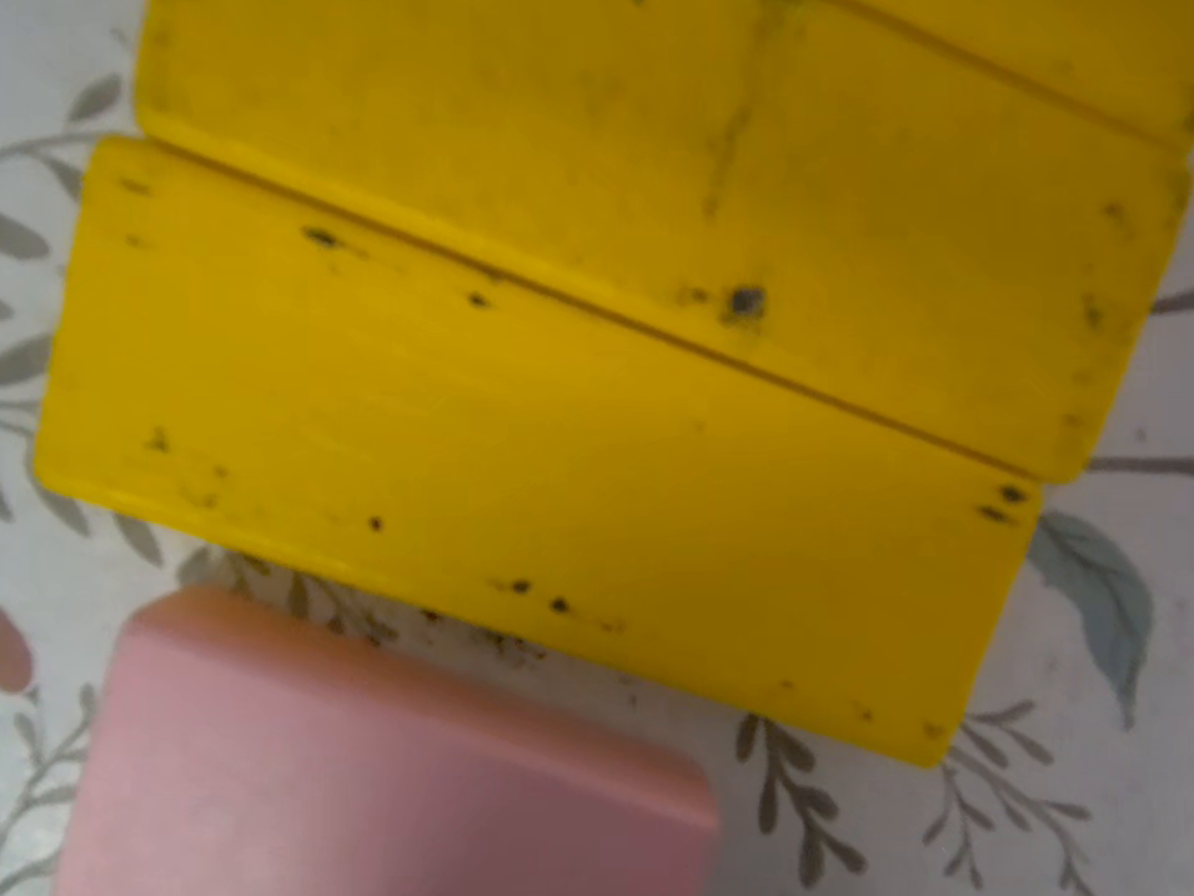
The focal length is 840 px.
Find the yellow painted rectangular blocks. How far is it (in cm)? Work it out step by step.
Location: (573, 423)
Endpoints: (65, 304), (993, 628)
Span in the image = √((993 - 65)² + (628 - 304)²) = 983 px
True span ≈ 8.9 cm
Distance = focal length · true span / span in the image = 840 · 8.9 / 983 = 7.6 cm
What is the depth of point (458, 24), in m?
0.07
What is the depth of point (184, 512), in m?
0.08
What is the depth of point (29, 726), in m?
0.09
